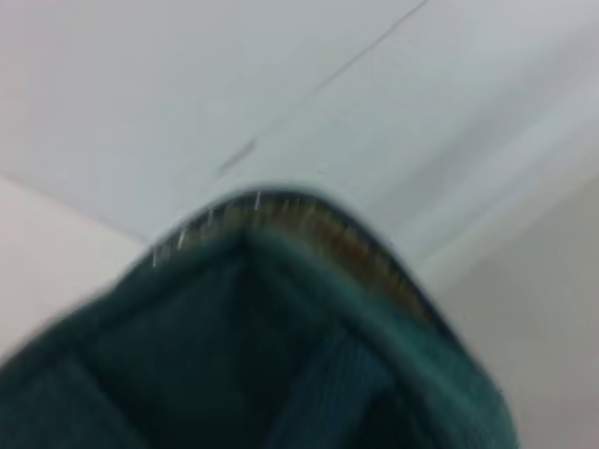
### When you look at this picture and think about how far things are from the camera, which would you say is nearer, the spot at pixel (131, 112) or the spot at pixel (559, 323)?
spot at pixel (131, 112)

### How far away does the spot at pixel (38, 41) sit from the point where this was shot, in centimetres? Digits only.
41.2

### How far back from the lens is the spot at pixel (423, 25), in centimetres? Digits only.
61.4

